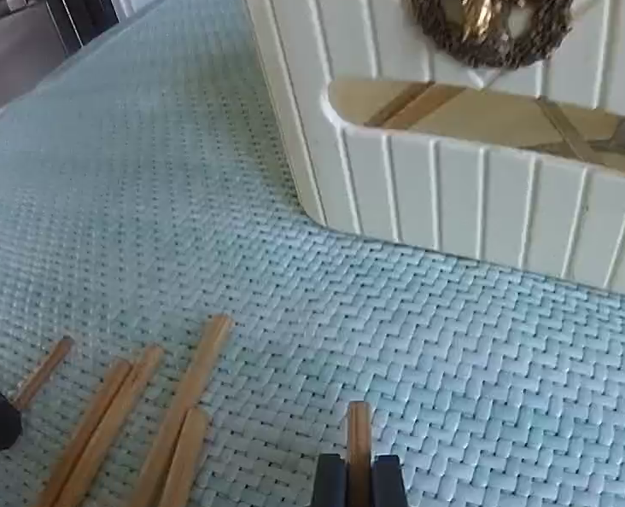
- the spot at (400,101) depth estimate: 14.3 cm
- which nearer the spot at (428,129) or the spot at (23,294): the spot at (428,129)
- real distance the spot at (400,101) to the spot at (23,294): 18.8 cm
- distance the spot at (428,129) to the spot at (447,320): 6.0 cm
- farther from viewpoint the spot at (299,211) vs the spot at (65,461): the spot at (299,211)
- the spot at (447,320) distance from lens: 16.0 cm
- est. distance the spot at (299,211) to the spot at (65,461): 13.2 cm
